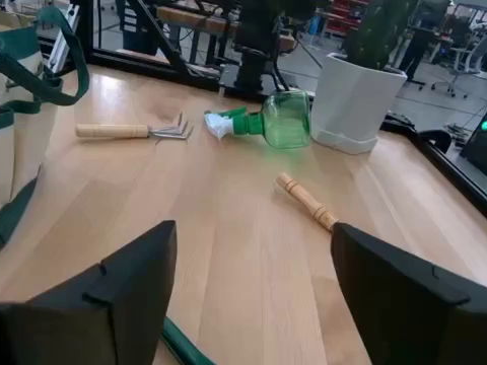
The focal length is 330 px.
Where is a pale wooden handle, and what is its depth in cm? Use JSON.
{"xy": [89, 131], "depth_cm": 41.5}
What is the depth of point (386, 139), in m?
0.671
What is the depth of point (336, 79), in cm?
52.6
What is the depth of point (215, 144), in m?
0.488
